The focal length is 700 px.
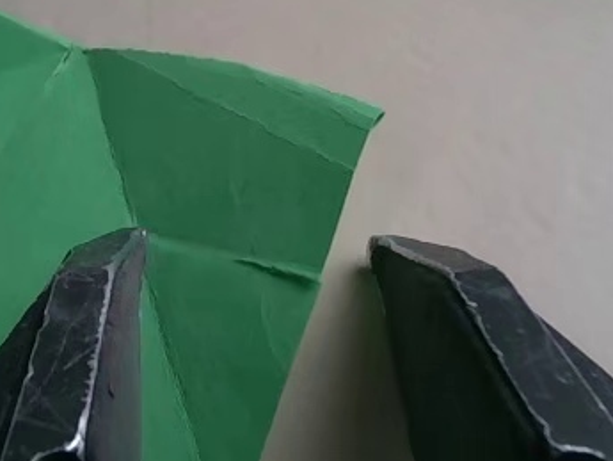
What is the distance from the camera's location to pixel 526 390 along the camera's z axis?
68 millimetres

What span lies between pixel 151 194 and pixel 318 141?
0.030 meters

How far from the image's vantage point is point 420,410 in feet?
0.292

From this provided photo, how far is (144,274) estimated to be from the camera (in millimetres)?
110

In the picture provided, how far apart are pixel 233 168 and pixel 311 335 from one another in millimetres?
30

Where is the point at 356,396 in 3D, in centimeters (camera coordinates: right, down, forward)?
(0.7, 2.3, 10.3)

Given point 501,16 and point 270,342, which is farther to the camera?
point 501,16

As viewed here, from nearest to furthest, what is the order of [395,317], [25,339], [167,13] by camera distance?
[25,339], [395,317], [167,13]

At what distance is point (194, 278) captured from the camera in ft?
0.354

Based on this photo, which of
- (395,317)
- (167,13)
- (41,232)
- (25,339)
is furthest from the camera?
(167,13)

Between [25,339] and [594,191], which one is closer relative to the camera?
[25,339]

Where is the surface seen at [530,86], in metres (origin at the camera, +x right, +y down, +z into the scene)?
(0.038, -0.025, 0.122)

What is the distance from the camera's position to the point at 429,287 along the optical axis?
84 mm

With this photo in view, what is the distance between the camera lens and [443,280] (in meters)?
0.081

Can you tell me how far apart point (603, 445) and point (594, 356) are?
0.039 metres

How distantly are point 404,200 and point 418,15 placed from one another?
41 millimetres

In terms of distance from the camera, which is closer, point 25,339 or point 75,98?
point 25,339

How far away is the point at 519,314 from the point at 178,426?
0.163 feet

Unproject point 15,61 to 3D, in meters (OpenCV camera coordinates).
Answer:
(-0.060, -0.035, 0.135)

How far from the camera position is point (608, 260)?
107 mm

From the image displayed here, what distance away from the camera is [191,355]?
103 millimetres

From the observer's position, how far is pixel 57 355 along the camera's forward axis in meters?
0.067
